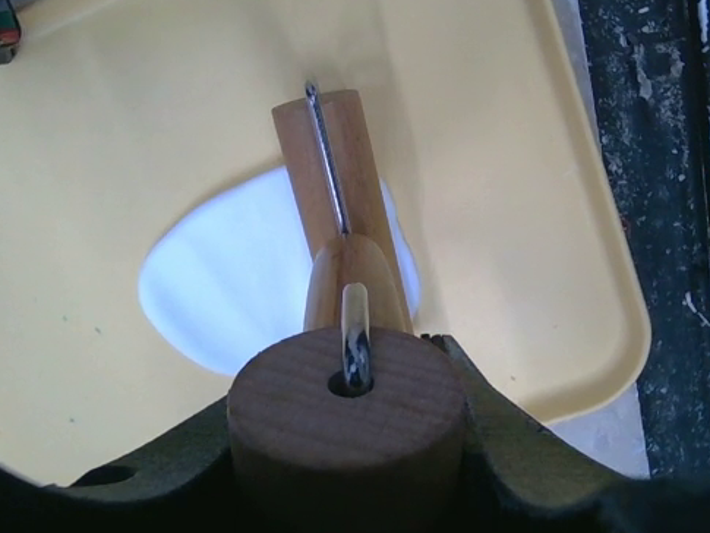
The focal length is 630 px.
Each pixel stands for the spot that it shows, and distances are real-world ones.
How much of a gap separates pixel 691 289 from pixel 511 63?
0.412 feet

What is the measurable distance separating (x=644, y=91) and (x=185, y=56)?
174 mm

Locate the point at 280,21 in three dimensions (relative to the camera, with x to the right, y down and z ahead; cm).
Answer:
(-2.6, -8.7, 22.3)

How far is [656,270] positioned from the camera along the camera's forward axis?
0.838ft

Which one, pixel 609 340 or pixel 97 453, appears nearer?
pixel 609 340

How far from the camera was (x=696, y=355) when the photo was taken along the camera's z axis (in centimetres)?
26.6

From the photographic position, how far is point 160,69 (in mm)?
235

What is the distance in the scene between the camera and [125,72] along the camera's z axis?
237 mm

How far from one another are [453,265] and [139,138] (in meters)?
0.13

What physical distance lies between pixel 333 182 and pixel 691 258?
0.515 feet

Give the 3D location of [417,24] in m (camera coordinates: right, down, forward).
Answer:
(0.022, -0.085, 0.217)

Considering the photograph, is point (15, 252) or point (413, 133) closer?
point (413, 133)

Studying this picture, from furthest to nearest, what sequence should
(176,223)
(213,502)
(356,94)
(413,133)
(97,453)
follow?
(97,453), (176,223), (413,133), (356,94), (213,502)

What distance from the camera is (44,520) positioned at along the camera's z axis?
46 millimetres

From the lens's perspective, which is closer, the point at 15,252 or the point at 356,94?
the point at 356,94

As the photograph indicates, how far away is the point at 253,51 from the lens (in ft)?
0.75

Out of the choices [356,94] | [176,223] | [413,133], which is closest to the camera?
[356,94]

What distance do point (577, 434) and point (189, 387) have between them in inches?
6.71

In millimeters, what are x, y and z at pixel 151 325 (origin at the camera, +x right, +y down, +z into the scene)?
(-86, 25, 276)

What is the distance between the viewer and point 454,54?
21.9cm

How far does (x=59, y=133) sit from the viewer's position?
0.25 metres

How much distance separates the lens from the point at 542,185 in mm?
233

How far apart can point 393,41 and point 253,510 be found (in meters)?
0.18
